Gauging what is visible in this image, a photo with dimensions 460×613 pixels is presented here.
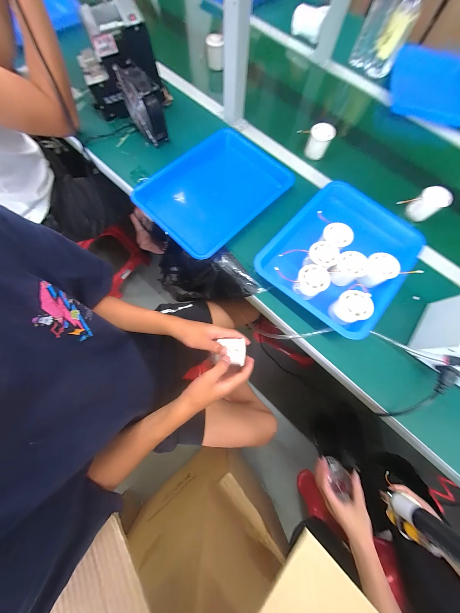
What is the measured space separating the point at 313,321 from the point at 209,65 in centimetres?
88.6

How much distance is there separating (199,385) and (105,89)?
76.0 centimetres

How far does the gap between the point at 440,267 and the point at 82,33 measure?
1370mm

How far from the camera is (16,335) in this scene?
0.698ft

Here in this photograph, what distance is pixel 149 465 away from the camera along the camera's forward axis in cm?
101.8

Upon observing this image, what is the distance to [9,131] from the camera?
555 mm

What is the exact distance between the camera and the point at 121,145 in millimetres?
544

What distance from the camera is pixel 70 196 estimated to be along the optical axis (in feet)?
2.320

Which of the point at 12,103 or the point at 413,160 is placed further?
the point at 413,160

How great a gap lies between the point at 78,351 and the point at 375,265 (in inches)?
21.57

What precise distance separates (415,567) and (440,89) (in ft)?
4.843

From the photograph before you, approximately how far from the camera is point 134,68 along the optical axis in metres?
0.453

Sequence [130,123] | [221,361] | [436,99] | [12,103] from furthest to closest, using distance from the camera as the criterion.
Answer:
1. [436,99]
2. [130,123]
3. [12,103]
4. [221,361]

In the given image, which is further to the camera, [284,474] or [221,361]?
[284,474]

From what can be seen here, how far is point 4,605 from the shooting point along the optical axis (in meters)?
0.145

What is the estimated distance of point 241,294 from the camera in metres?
0.689

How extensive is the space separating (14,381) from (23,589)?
0.164 meters

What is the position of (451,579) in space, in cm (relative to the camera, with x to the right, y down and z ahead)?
(54.5, 67.1, 48.8)

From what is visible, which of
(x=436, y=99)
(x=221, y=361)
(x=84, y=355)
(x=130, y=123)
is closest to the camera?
(x=84, y=355)

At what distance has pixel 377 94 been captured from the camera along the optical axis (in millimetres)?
670

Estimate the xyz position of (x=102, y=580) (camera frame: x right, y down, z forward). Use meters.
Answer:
(-0.154, 0.332, 0.240)

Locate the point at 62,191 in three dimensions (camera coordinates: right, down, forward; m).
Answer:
(-0.602, -0.414, 0.710)

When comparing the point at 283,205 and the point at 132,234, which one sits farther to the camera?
the point at 132,234
